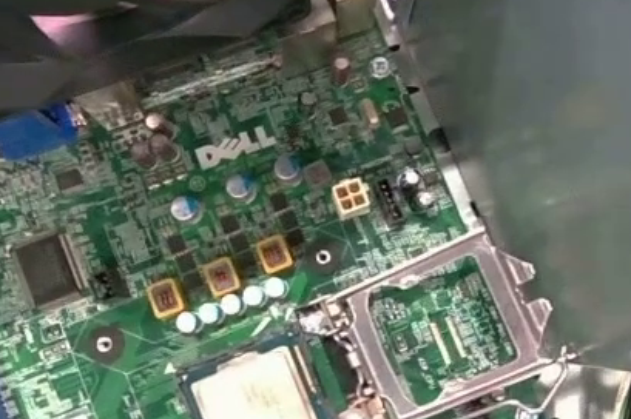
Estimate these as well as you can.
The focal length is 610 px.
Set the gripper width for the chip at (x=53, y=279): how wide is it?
1.7 centimeters
